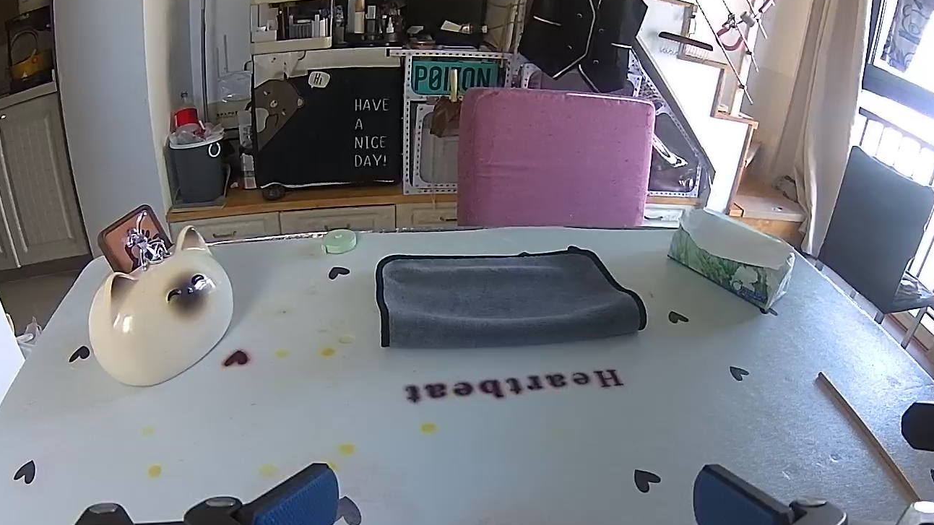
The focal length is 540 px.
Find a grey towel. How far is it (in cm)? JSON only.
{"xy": [503, 299], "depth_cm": 63.9}
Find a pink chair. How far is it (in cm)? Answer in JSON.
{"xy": [554, 164], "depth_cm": 191.8}
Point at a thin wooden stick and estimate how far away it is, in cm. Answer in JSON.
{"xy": [875, 444], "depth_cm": 50.3}
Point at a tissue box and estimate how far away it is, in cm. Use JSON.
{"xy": [731, 268], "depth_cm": 71.4}
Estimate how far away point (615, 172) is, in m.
2.016
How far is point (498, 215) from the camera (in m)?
1.953
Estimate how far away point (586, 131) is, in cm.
189.1
